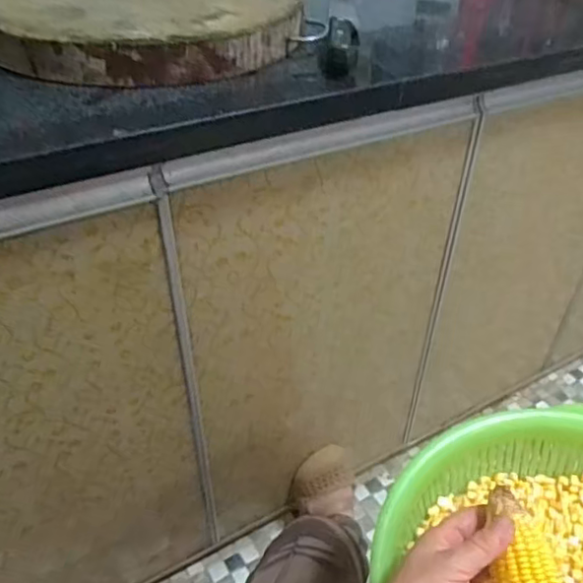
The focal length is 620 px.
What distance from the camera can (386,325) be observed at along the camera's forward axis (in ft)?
3.013

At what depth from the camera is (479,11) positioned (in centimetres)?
98.3

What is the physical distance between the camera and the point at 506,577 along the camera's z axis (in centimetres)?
41.1

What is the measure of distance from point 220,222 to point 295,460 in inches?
20.36

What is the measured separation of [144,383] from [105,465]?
0.447 feet

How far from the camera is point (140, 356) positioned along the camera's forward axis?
70.4 cm

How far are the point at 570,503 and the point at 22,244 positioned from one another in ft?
1.783

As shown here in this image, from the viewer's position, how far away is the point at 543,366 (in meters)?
1.301

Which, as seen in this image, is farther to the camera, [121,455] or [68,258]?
[121,455]

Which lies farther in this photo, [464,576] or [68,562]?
[68,562]

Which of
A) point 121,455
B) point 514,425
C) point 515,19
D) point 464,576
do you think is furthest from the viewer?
point 515,19

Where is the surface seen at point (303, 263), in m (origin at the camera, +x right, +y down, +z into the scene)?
(0.016, -0.032, 0.751)

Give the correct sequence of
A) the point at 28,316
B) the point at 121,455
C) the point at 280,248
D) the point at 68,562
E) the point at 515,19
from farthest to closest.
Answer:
1. the point at 515,19
2. the point at 68,562
3. the point at 121,455
4. the point at 280,248
5. the point at 28,316

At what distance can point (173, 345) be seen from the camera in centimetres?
71.6

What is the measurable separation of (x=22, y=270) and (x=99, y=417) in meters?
0.222

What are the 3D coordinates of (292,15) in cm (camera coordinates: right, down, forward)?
(0.4, -26.9, 63.6)

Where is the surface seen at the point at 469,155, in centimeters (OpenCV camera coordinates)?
(22.4, -17.0, 77.3)

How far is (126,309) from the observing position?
0.656 metres

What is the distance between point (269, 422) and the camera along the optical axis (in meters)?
0.923

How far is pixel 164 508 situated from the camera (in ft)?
3.010

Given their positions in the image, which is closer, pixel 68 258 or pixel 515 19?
pixel 68 258

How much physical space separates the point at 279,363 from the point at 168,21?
42.9 cm

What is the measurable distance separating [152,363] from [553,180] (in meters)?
0.632
